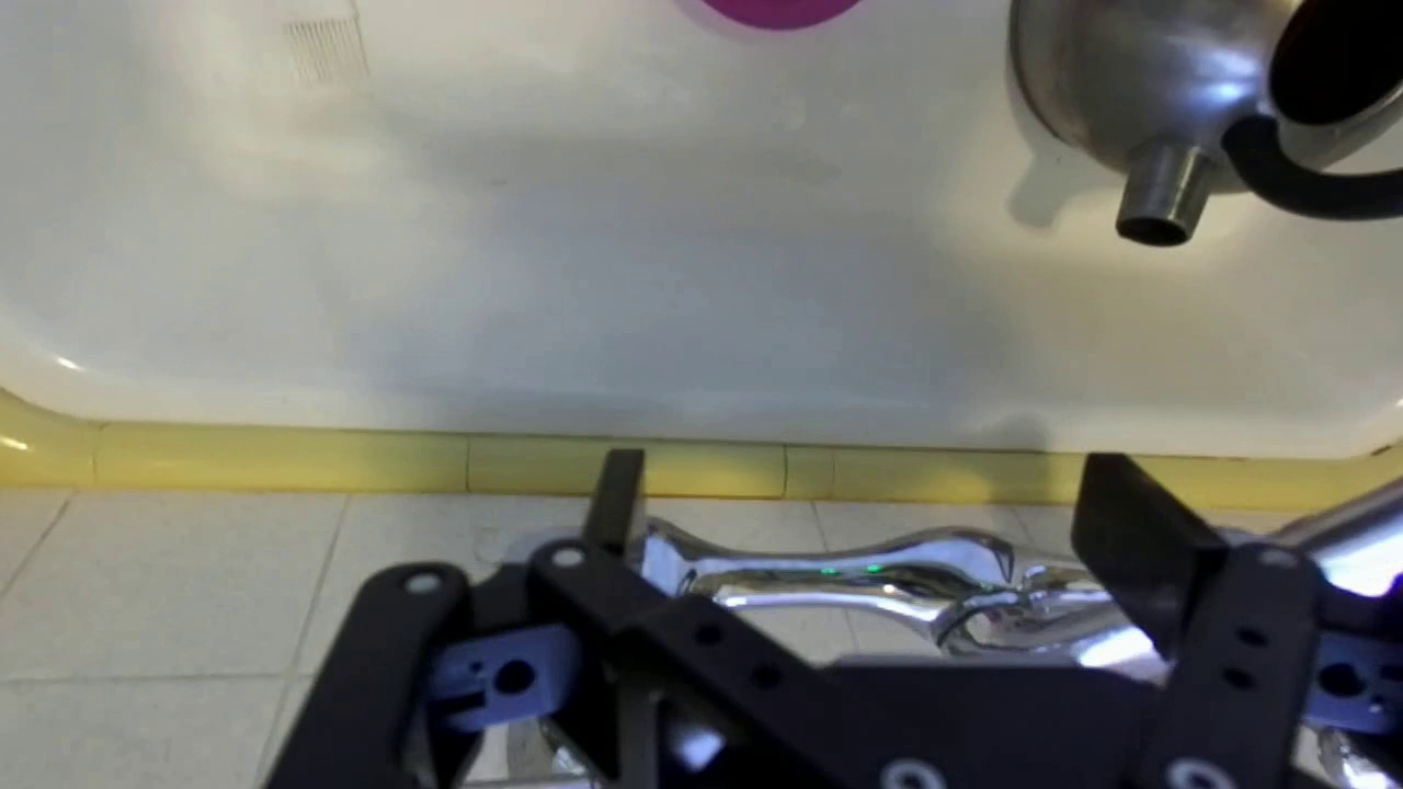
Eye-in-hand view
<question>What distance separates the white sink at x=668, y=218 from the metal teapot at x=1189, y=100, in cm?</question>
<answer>About 26.8 centimetres</answer>
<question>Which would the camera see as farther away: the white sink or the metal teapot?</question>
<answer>The white sink</answer>
